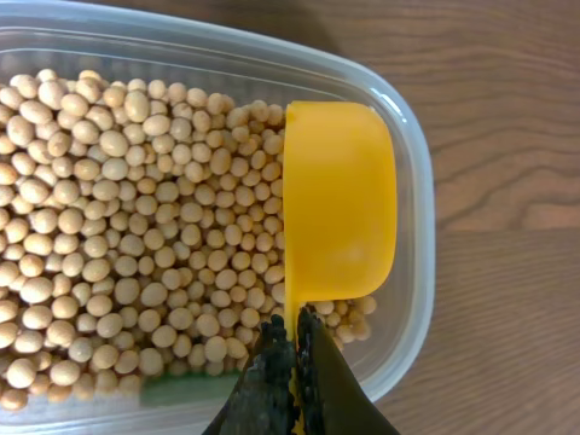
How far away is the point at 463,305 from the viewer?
0.246m

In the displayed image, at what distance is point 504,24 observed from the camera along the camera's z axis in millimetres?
275

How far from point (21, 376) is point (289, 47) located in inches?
4.72

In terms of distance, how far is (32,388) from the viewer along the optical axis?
0.336 ft

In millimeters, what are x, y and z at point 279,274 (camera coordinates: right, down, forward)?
(-4, 21, 141)

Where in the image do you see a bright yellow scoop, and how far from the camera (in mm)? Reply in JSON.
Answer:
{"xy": [337, 199], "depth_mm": 100}

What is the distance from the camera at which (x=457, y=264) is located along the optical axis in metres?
0.245

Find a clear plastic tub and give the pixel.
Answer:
(427, 206)

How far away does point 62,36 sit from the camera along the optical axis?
99mm

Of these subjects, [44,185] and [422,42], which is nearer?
[44,185]

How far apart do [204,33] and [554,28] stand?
30.4 centimetres

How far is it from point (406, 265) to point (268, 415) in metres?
0.097

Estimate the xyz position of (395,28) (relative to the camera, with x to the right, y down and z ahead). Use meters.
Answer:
(0.063, -0.113, 0.235)

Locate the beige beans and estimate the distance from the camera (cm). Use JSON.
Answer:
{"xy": [82, 230], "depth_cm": 11.3}

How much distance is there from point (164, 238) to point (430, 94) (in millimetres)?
192

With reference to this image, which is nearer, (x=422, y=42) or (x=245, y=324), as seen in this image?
(x=245, y=324)

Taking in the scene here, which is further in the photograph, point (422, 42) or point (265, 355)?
point (422, 42)

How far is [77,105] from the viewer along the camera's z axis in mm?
109

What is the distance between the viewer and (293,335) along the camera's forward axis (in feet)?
0.280

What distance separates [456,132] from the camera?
0.822 feet
